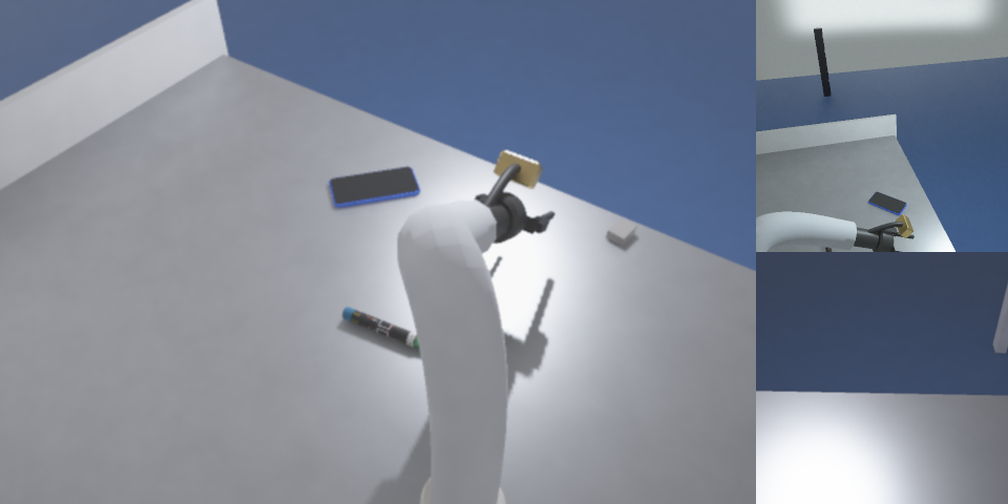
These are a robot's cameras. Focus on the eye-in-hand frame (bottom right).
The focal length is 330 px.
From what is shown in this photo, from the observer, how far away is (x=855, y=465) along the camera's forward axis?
16.9cm

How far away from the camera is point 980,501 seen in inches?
5.86

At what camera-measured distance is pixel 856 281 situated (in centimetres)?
187.4

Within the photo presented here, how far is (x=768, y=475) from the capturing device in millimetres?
167

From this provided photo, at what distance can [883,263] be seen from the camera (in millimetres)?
2054

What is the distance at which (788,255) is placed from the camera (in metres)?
2.159

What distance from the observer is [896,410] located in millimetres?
199

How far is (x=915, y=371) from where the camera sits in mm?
1265

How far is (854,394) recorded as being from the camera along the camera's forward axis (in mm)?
211
